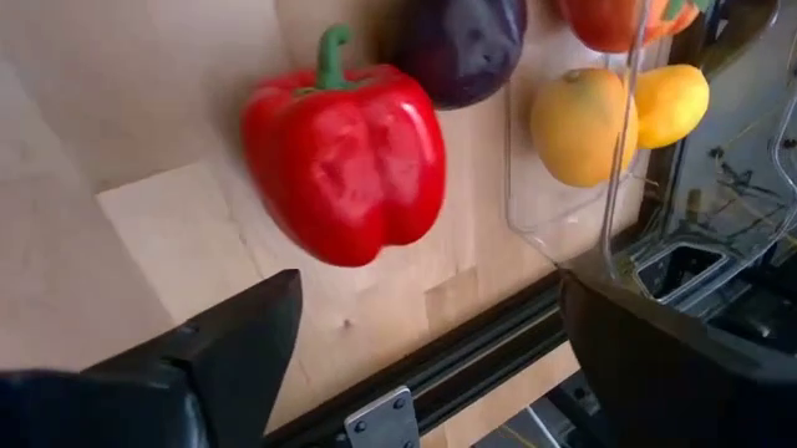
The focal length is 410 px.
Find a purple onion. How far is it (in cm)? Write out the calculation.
Position in the image: (461, 45)
Opposite edges: (395, 54), (519, 54)
Span in the image = 519 - 395 = 124 px
Actual span: about 5.4 cm
Depth = focal length * actual span / span in the image = 410 * 5.4 / 124 = 17.9 cm
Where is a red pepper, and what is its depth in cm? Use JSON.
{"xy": [345, 157], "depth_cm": 13.6}
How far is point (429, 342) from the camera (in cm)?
30.3
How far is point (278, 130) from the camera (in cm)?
13.4
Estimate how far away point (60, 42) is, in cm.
14.1
